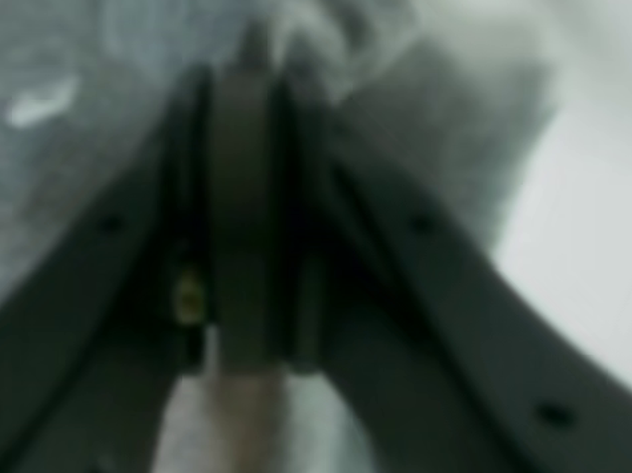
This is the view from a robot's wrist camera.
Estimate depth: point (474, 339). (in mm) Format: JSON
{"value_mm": 70}
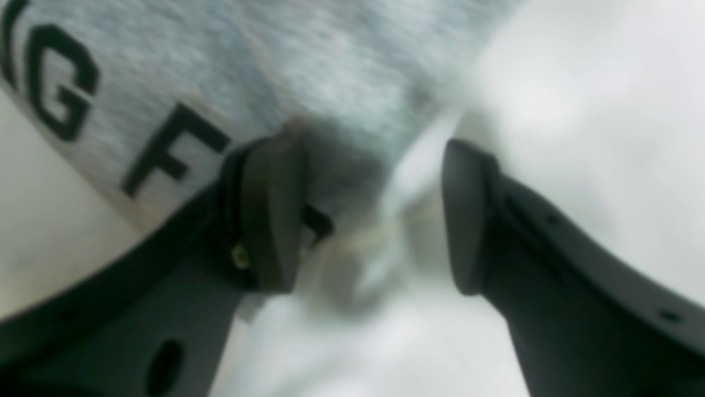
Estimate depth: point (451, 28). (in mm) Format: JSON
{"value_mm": 111}
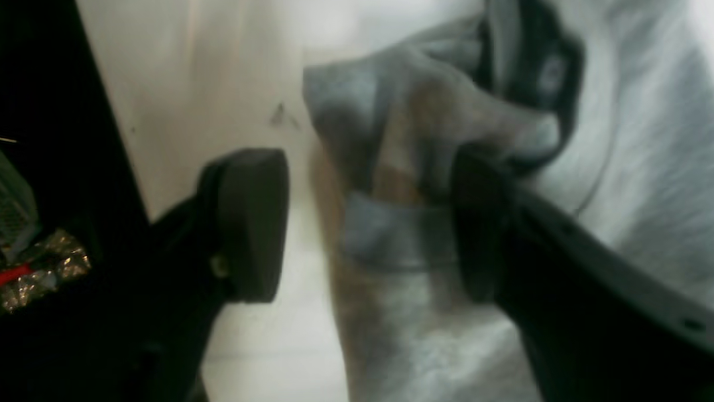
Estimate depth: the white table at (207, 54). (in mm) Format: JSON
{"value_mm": 212}
